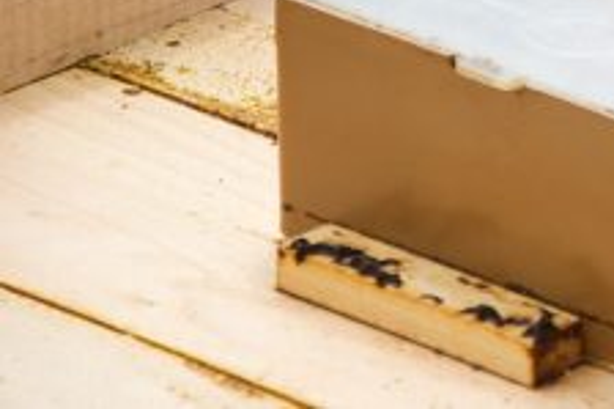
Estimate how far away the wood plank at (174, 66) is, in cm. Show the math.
Opposite edges: (88, 60), (276, 130)
True size ≈ 4.7 cm
Size in pixels = √((276 - 88)² + (130 - 60)²) = 201 px
Focal length ≈ 9320 px
Distance = focal length × true size / size in pixels = 9320 × 4.7 / 201 = 217.9 cm
